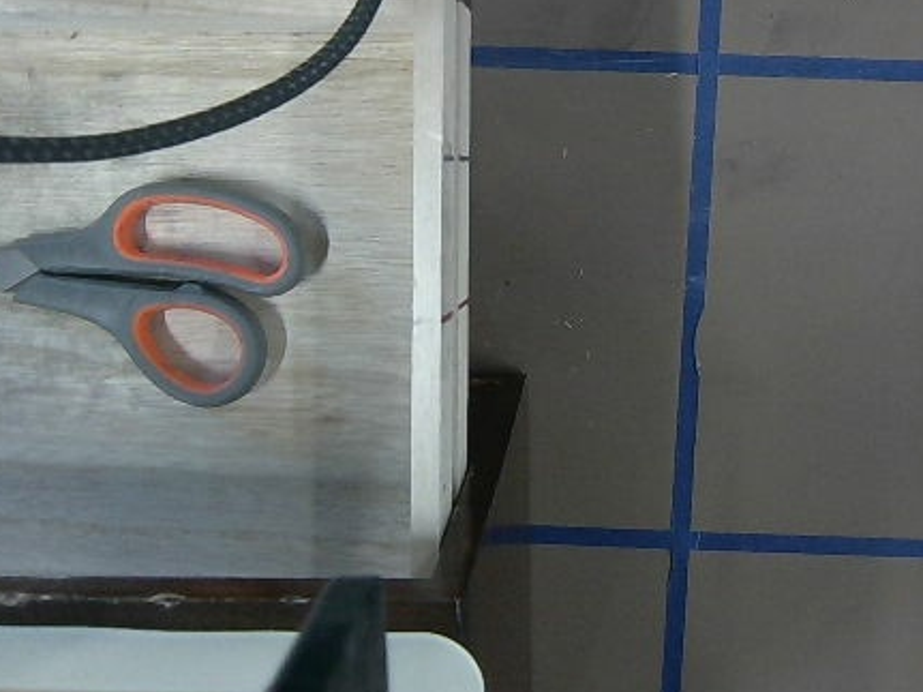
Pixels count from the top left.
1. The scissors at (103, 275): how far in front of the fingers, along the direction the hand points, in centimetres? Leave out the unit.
19.7
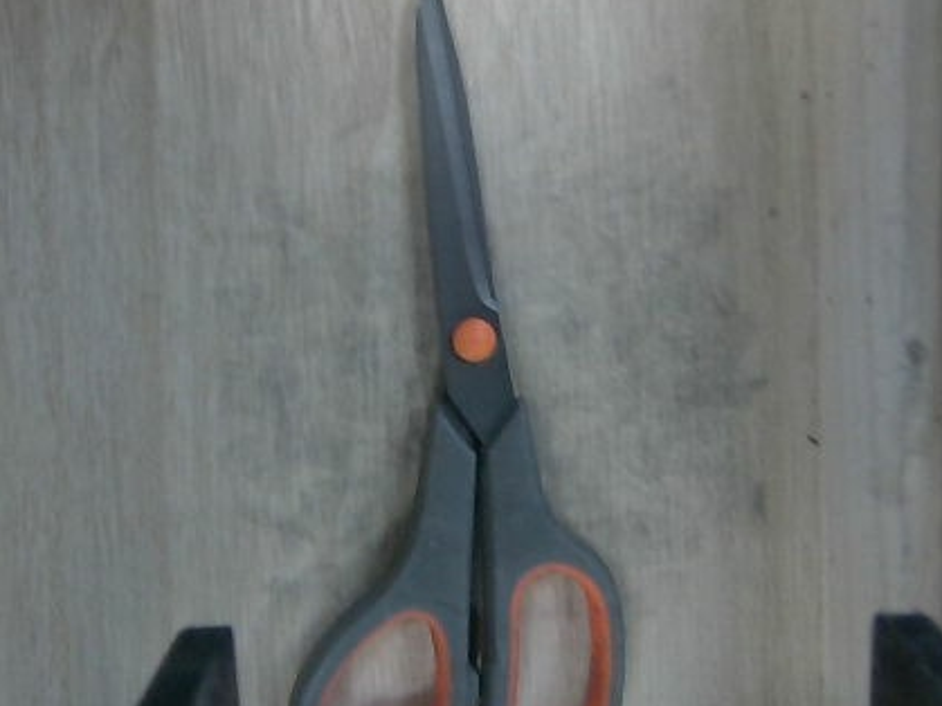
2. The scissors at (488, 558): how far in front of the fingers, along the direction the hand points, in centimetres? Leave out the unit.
7.8
